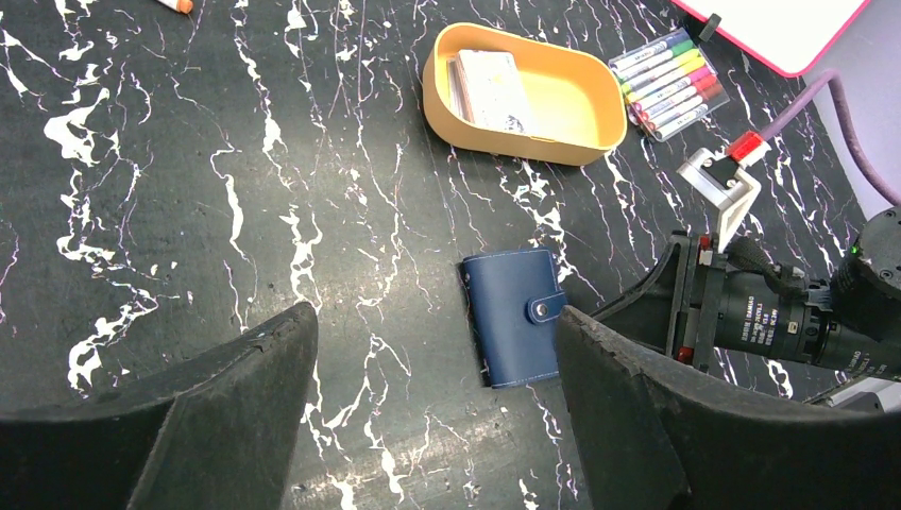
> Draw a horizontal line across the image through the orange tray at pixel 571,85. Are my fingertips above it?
no
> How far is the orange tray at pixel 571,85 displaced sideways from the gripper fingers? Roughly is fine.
0.13 m right
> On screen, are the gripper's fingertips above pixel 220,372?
yes
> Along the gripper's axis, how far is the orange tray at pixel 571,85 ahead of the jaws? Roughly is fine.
0.34 m
